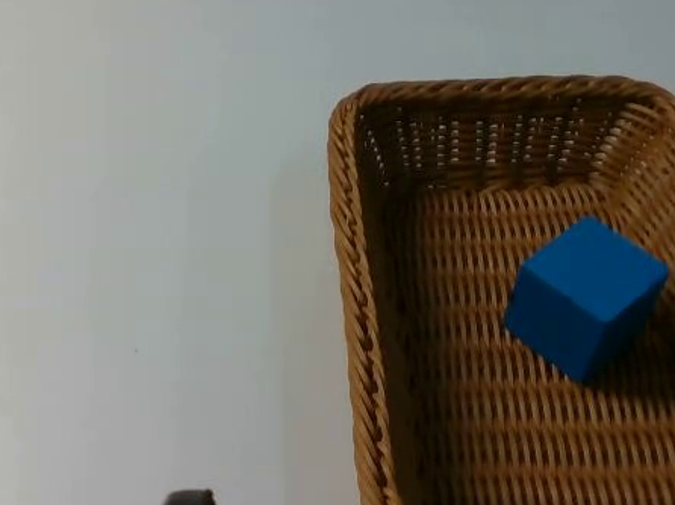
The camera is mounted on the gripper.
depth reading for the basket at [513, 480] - 43.0 centimeters
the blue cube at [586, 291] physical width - 6.5 centimeters
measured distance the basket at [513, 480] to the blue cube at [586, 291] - 9.4 centimeters
